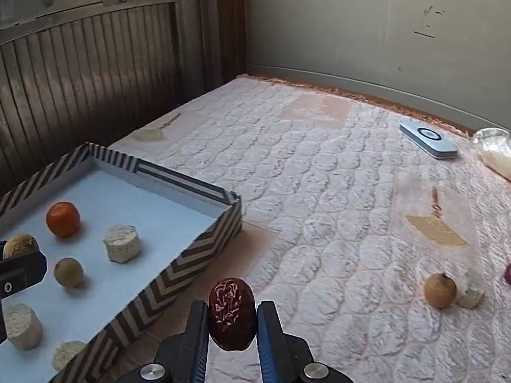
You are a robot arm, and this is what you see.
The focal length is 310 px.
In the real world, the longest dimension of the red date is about 3 cm.
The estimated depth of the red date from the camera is 11 cm.
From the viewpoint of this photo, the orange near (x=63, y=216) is 26 cm away.
